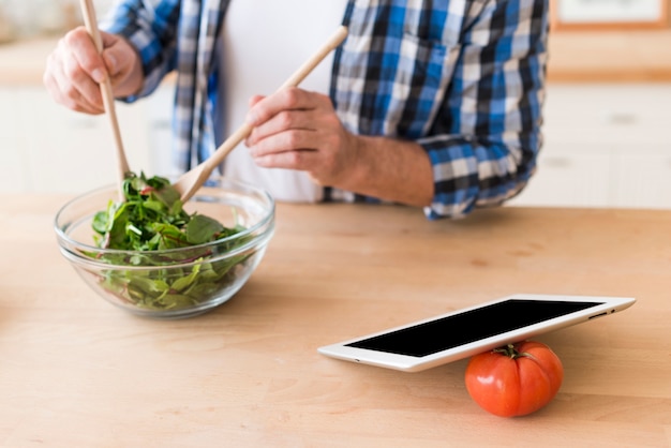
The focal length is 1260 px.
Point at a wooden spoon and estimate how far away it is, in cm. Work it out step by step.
Location: (244, 129)
Endpoints: (180, 195), (345, 28)
Apparent size = √((345 - 180)² + (195 - 28)²) = 235 px
Real size ≈ 23.7 cm
Distance = focal length × real size / apparent size = 1260 × 23.7 / 235 = 127.1 cm
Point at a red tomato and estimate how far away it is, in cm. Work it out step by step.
Location: (515, 378)
Endpoints: (466, 387), (563, 370)
Apparent size = √((563 - 466)² + (387 - 370)²) = 98 px
Real size ≈ 8.2 cm
Distance = focal length × real size / apparent size = 1260 × 8.2 / 98 = 105.4 cm
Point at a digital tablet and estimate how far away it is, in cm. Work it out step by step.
Location: (473, 330)
Endpoints: (323, 354), (631, 298)
Apparent size = √((631 - 323)² + (354 - 298)²) = 313 px
Real size ≈ 27.7 cm
Distance = focal length × real size / apparent size = 1260 × 27.7 / 313 = 111.5 cm
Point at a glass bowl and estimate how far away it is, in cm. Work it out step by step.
Location: (173, 266)
Endpoints: (72, 264), (269, 240)
Apparent size = √((269 - 72)² + (264 - 240)²) = 198 px
Real size ≈ 19.2 cm
Distance = focal length × real size / apparent size = 1260 × 19.2 / 198 = 122.2 cm
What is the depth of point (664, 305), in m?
1.24
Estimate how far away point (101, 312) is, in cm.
125.7
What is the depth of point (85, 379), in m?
1.14
